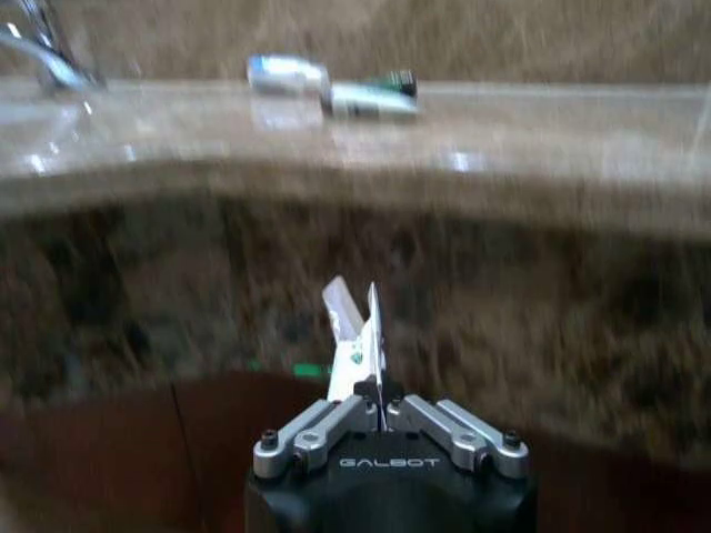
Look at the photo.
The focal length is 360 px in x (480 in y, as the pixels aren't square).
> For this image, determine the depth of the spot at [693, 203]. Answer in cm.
about 21.3 cm
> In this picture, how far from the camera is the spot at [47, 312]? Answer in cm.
about 35.5 cm
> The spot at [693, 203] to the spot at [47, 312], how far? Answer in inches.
about 20.9 in
